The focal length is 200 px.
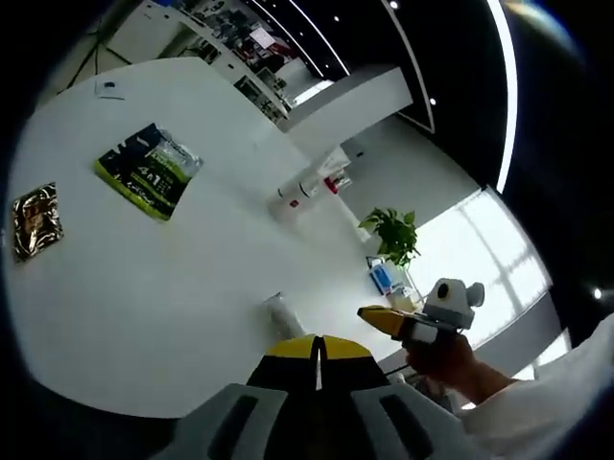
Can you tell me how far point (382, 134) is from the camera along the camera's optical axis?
3.12 meters

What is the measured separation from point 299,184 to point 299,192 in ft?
0.05

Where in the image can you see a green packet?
(147, 172)

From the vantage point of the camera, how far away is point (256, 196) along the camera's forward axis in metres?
0.37

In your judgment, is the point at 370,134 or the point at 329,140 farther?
the point at 370,134

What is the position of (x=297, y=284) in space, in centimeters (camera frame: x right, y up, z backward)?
(-3.1, -7.0, -33.7)

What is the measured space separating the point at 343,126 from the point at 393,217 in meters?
1.98

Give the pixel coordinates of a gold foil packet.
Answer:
[35,219]

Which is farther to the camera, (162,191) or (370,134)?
(370,134)

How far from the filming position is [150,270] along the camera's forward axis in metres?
0.13

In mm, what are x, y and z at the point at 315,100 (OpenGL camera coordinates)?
(-14, 2045, -2386)

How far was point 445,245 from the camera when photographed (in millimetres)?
2162

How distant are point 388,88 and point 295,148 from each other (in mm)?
2188

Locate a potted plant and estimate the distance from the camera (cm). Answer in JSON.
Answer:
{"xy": [391, 235], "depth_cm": 109.6}

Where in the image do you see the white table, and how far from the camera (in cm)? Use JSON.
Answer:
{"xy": [192, 277], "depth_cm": 16.8}

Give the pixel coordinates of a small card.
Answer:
[108,88]

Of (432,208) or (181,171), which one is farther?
(432,208)

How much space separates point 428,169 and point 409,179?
0.36 meters

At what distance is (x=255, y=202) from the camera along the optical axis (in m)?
0.36

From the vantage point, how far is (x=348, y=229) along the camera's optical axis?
1.09 m

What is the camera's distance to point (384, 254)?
108.3 centimetres

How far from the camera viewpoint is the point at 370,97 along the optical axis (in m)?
2.17

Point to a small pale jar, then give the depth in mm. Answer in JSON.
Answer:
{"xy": [281, 308], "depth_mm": 248}
